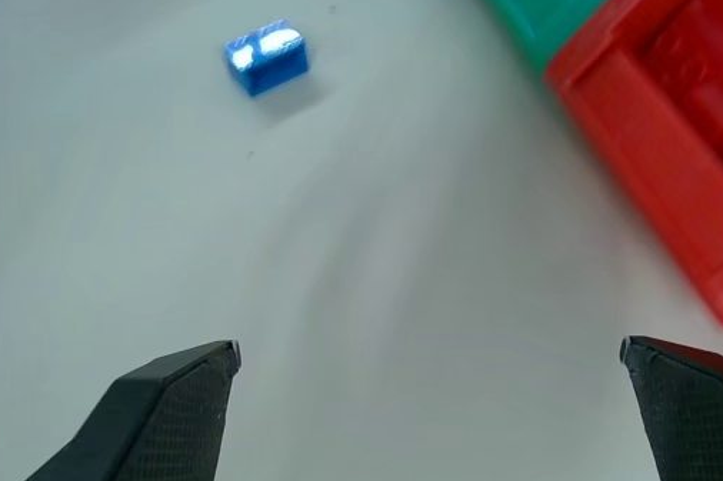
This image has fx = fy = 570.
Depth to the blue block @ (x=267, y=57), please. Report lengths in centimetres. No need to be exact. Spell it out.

twenty-four centimetres

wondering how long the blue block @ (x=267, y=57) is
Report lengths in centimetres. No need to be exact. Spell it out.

three centimetres

